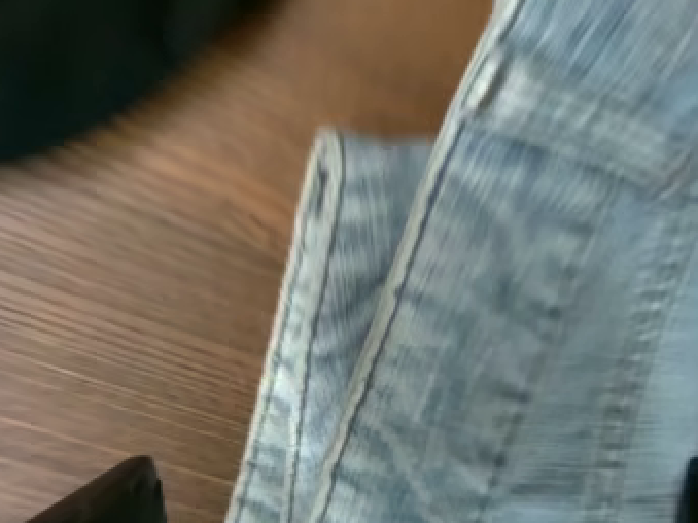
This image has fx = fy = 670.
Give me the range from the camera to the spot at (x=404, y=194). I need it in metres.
0.17 metres
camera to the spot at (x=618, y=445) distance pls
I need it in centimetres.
19 centimetres
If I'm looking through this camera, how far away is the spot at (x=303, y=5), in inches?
7 inches
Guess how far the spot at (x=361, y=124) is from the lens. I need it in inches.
7 inches
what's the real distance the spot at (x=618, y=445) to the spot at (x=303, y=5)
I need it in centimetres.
15 centimetres
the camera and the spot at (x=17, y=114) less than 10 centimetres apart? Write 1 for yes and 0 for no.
0
